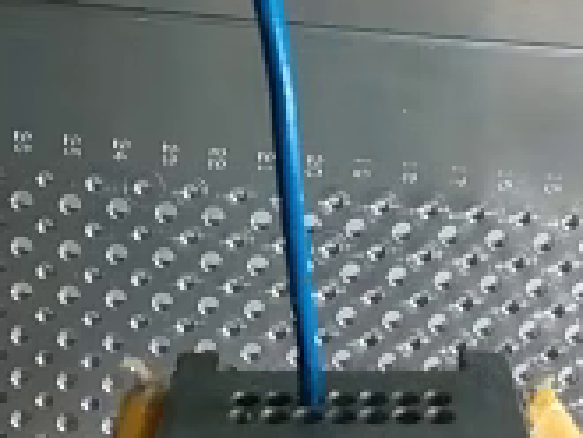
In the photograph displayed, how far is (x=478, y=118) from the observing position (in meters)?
0.435

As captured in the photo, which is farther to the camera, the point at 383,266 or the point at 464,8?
the point at 383,266

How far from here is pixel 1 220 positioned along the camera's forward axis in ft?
1.486

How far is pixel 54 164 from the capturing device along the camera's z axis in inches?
17.47

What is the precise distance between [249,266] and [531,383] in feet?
0.446

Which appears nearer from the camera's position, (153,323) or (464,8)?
(464,8)

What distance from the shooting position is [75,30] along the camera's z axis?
430 millimetres

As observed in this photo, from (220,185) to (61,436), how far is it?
13.6 centimetres

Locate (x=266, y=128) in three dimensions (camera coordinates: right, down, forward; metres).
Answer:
(-0.010, -0.037, 0.437)

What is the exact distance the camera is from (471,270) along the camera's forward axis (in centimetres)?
45.1

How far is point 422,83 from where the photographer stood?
1.416 ft

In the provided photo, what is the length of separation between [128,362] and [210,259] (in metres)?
0.059

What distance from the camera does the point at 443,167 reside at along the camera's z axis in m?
0.440

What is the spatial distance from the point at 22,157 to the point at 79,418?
0.119 metres

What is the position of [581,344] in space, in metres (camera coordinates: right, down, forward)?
(0.127, 0.055, 0.459)

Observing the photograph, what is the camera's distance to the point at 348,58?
1.410ft

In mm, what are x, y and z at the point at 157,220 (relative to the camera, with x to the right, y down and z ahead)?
(-56, 1, 449)

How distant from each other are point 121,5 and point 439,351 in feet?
0.645

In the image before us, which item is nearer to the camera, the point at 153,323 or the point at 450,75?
the point at 450,75

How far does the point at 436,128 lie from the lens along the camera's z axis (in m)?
0.436
